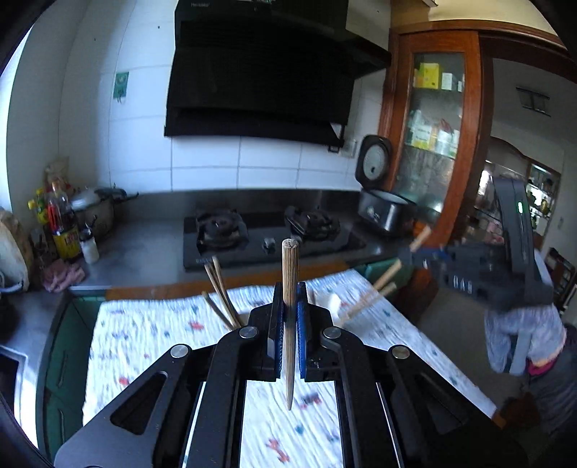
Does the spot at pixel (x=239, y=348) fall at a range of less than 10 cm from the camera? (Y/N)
Y.
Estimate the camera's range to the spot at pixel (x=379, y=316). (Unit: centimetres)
53.9 cm.
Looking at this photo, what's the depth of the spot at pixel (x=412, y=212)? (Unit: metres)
1.035 m.
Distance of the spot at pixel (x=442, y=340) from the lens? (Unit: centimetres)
129.2 cm.
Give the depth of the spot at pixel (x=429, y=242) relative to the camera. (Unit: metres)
1.030 m.
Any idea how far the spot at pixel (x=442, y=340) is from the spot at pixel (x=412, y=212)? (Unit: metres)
1.126 m.
